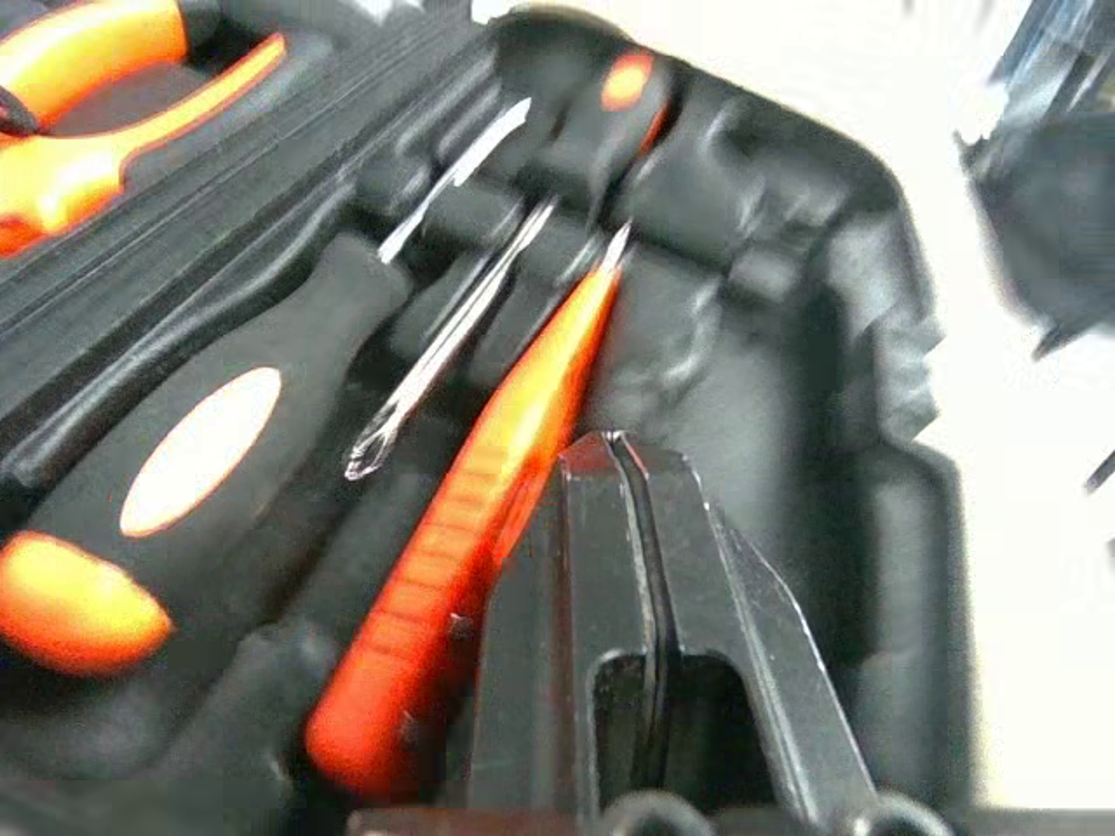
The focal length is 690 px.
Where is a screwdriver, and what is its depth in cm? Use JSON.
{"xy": [114, 552], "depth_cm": 8.9}
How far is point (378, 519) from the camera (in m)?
0.11
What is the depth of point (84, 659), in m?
0.09
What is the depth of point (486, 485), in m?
0.10
